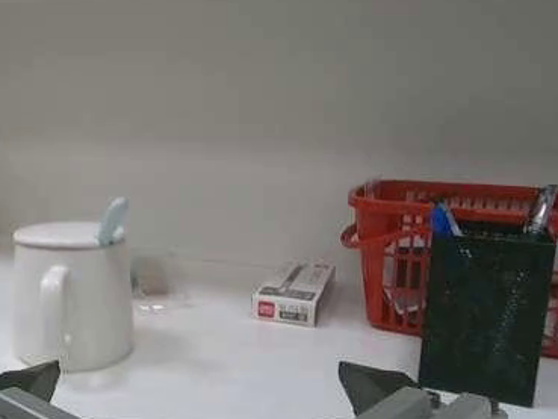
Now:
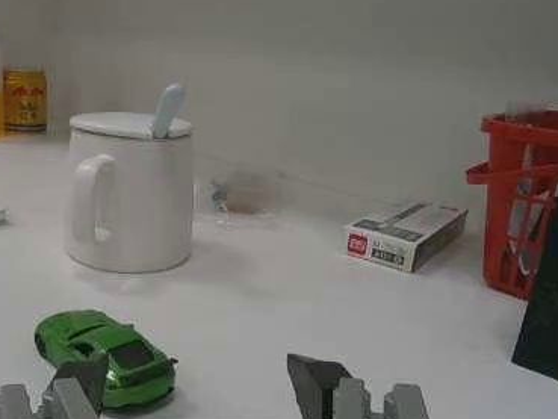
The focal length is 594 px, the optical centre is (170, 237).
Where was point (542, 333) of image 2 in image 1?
[436, 359]
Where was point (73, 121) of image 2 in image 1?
[17, 237]
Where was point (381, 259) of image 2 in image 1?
[288, 319]
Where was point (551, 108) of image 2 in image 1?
[381, 177]
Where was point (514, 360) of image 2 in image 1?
[419, 384]
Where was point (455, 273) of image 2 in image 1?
[345, 320]
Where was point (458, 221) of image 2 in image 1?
[331, 276]
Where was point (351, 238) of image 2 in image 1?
[260, 305]
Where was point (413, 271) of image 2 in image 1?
[315, 325]
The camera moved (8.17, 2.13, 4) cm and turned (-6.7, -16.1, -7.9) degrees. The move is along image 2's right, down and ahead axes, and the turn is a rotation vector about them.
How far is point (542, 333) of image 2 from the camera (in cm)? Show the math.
In image 1: (436, 359)
Lens distortion: small
Without the rotation = (436, 359) rotated by (6.7, 16.1, 7.9) degrees = (642, 357)
Disparity in x = 642 - 542 = 100 px
Pixels from centre = 642 - 170 = 472 px
Depth = (focal length * move right - pixels from centre * move ahead) / disparity = (594 * 8.17 - 472 * 4) / 100 = (4852.98 - 1888) / 100 = 2964.98 / 100 = 29.6 cm
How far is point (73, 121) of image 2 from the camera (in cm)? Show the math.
In image 1: (17, 237)
Lens distortion: small
Without the rotation = (17, 237) rotated by (6.7, 16.1, 7.9) degrees = (192, 159)
Disparity in x = 192 - 73 = 119 px
Pixels from centre = 192 - 170 = 22 px
Depth = (focal length * move right - pixels from centre * move ahead) / disparity = (594 * 8.17 - 22 * 4) / 119 = (4852.98 - 88) / 119 = 4764.98 / 119 = 40.0 cm
